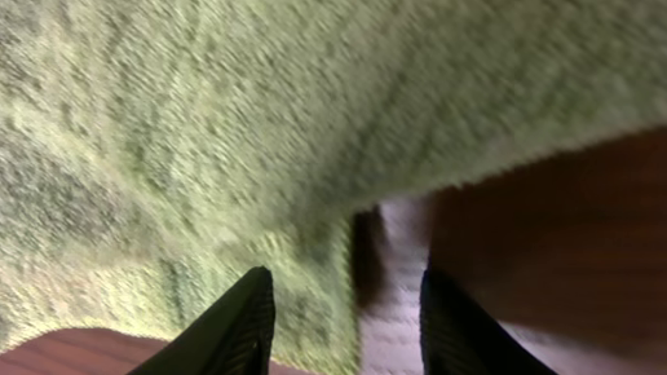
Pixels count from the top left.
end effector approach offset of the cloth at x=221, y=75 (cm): 2.0
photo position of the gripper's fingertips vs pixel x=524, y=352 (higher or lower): higher
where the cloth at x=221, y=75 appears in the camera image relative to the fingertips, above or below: above
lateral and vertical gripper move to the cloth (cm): left by 2.8, up by 4.6
